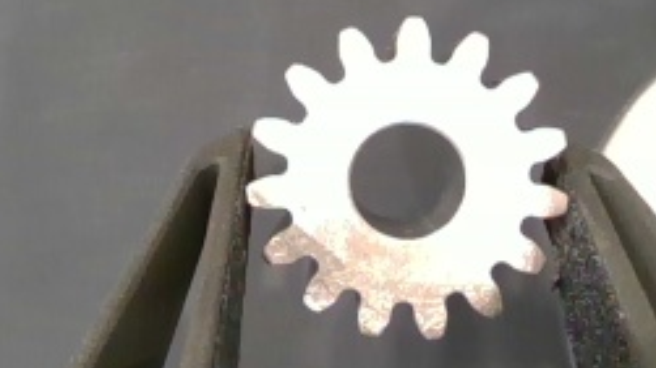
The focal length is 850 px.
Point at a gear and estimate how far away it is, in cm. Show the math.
Pixel: (393, 92)
Endpoints: (403, 300), (415, 18)
Size in the image = sqrt((415 - 403)**2 + (300 - 18)**2) = 282 px
True size ~ 3.7 cm
Distance from the camera = focal length * true size / size in the image = 850 * 3.7 / 282 = 11.2 cm
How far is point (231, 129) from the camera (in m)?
0.198
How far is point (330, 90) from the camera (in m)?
0.110
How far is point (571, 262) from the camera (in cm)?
10.9
